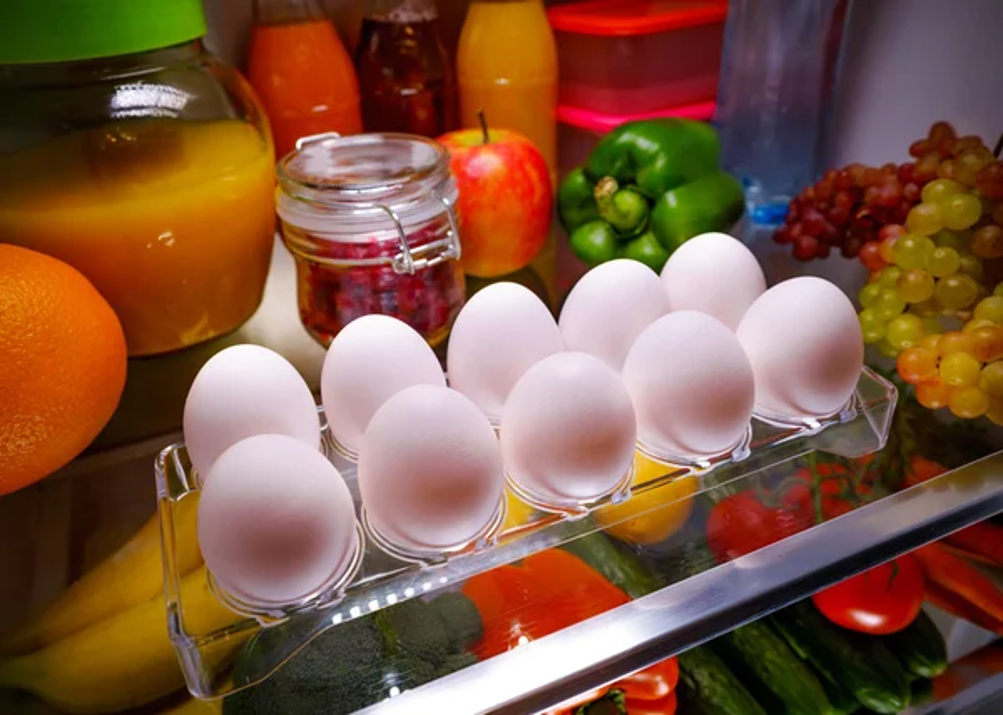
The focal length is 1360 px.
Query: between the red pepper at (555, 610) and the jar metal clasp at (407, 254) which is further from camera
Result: the jar metal clasp
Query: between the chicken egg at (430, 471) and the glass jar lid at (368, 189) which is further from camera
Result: the glass jar lid
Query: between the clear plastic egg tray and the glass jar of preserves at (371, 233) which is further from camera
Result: the glass jar of preserves
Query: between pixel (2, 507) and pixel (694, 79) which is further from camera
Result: pixel (694, 79)
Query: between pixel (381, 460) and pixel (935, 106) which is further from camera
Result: pixel (935, 106)
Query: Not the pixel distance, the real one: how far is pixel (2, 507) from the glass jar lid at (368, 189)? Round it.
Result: 19cm
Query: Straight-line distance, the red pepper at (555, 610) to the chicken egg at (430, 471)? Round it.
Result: 7cm
